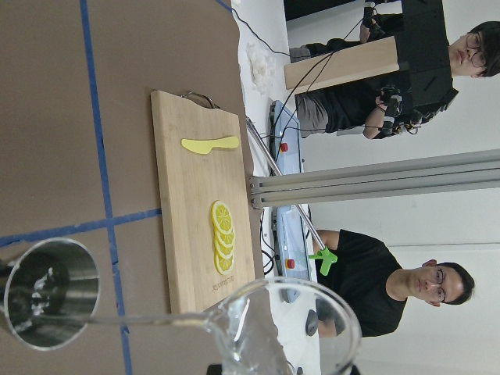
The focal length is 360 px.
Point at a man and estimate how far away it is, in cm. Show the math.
Location: (367, 276)
Edge pixels: (371, 336), (396, 259)
Apparent span = sqrt((396 - 371)^2 + (336 - 259)^2) = 81 px
Physical span ≈ 37.2 cm
Depth = focal length * physical span / apparent span = 360 * 37.2 / 81 = 165.3 cm
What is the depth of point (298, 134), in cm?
132.5
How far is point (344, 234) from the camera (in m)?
1.77
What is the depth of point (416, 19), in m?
1.16
